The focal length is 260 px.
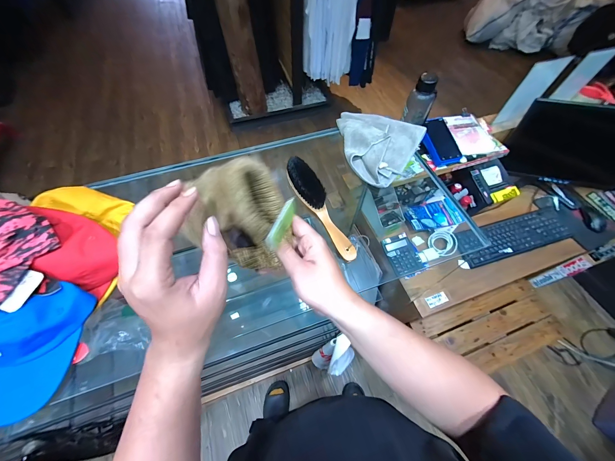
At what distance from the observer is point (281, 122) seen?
2.639 meters

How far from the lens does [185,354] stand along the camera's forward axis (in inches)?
9.92

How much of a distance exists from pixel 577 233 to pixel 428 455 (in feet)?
4.134

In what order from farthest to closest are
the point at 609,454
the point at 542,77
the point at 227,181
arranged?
the point at 609,454 → the point at 542,77 → the point at 227,181

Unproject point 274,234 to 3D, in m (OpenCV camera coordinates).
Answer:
(-0.042, 0.005, 0.323)

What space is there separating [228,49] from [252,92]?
360mm

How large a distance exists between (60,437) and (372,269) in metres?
1.062

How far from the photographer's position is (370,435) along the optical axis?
1.076ft

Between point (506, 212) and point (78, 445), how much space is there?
176.7cm

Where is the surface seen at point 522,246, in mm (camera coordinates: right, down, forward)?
(783, 58, 945)

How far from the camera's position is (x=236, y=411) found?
138.2cm

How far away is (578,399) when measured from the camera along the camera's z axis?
1.461 metres

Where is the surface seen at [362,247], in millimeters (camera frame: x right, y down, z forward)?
(221, 68, 1053)

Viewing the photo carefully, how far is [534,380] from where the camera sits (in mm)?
1501

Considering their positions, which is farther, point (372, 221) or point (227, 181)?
point (372, 221)

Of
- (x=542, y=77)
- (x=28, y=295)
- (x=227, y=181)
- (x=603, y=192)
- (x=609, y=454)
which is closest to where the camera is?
(x=227, y=181)

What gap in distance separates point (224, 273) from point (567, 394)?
2159 millimetres

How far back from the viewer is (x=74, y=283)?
0.391m

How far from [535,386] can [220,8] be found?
3.124 m

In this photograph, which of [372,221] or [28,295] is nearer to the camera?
[28,295]

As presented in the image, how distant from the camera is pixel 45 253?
0.369 metres

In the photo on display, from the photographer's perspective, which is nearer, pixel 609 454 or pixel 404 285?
pixel 404 285

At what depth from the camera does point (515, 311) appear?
1.141 meters
